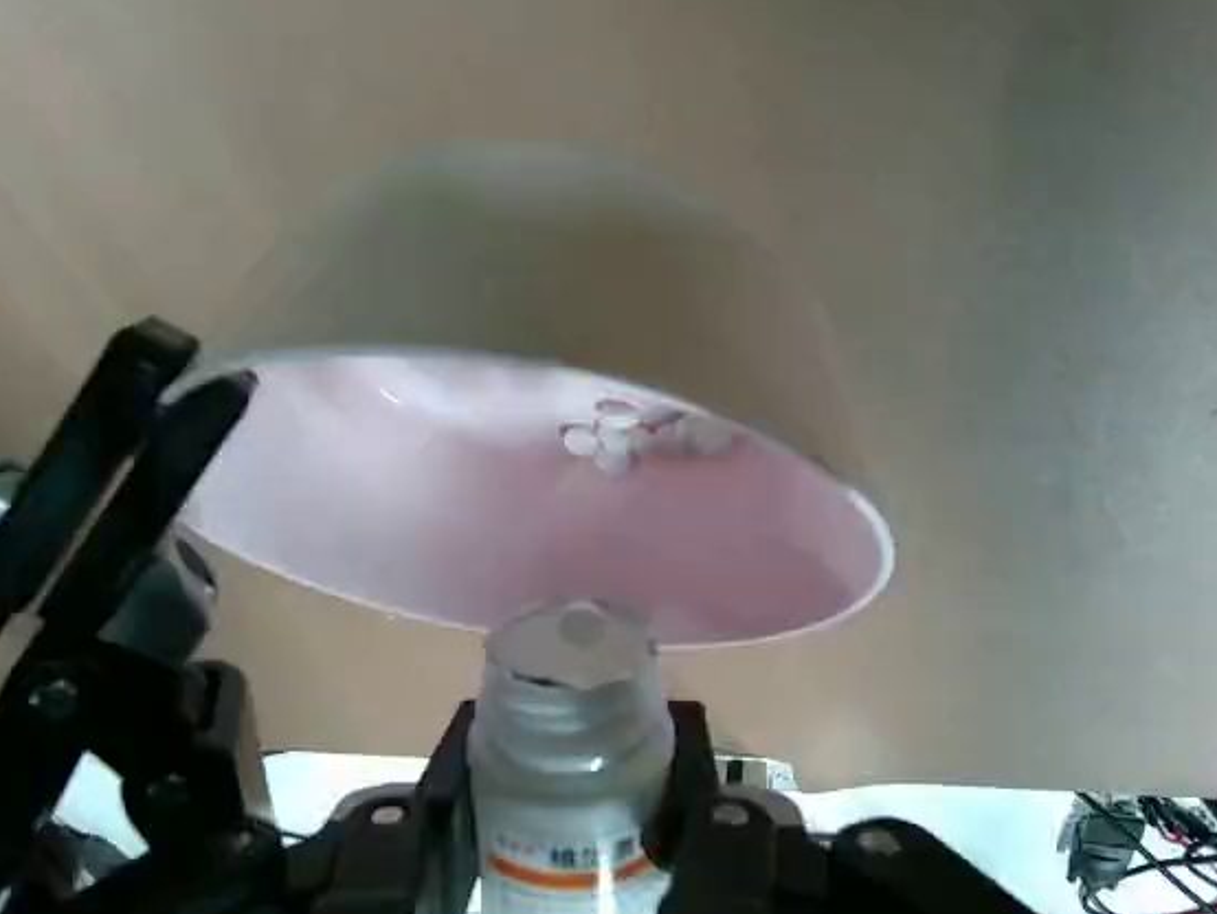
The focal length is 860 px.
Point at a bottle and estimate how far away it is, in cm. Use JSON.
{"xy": [574, 730], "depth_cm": 11.9}
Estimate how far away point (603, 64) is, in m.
0.28
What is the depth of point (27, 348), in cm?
42.4
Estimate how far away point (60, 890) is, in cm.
13.4
